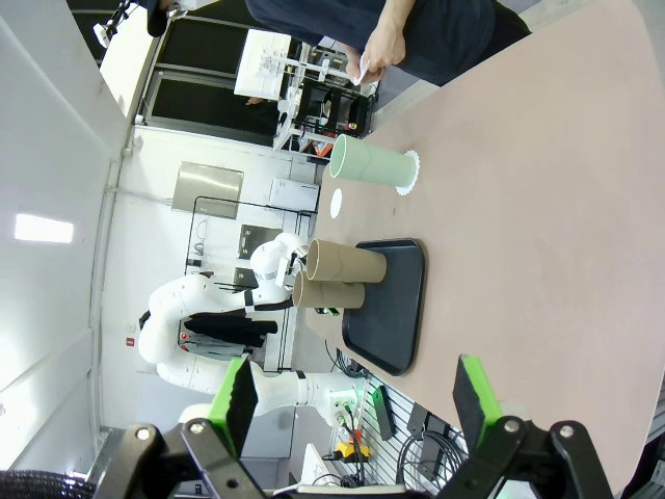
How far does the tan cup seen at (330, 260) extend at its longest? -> About 170 mm
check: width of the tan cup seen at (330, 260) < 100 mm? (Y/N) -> Y
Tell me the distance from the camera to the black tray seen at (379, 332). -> About 784 mm
